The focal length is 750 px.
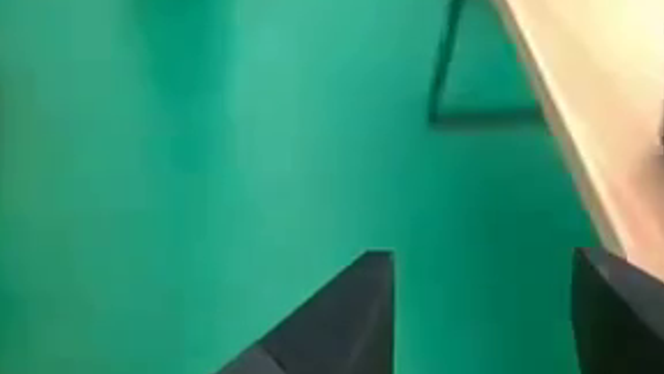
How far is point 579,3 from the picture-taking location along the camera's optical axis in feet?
1.153

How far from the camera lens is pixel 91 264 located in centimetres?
41.3

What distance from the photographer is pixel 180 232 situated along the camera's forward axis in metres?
0.430

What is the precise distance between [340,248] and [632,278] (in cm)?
34.1

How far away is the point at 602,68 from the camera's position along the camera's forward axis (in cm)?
32.2

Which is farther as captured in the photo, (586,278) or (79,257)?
(79,257)

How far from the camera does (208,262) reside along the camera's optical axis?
1.370ft

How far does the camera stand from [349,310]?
0.083m

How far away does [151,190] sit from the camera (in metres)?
0.446

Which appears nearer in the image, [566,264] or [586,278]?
[586,278]

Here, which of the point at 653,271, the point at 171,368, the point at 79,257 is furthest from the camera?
the point at 79,257

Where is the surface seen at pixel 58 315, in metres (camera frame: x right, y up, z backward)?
(-0.135, -0.063, -0.393)

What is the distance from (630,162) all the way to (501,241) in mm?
160

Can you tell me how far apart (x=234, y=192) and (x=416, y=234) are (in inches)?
4.31

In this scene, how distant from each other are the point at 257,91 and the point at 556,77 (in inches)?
9.39

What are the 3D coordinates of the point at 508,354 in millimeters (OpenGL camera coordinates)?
(94, -88, -393)

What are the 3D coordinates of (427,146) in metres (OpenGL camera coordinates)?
(0.063, 0.026, -0.482)

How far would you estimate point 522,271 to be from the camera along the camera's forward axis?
1.398ft

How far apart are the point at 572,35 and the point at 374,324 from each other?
288mm

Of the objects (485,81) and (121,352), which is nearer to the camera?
(121,352)

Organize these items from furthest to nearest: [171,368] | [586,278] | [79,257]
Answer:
[79,257] → [171,368] → [586,278]

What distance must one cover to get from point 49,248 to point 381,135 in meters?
0.205

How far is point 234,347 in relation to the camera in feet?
1.270
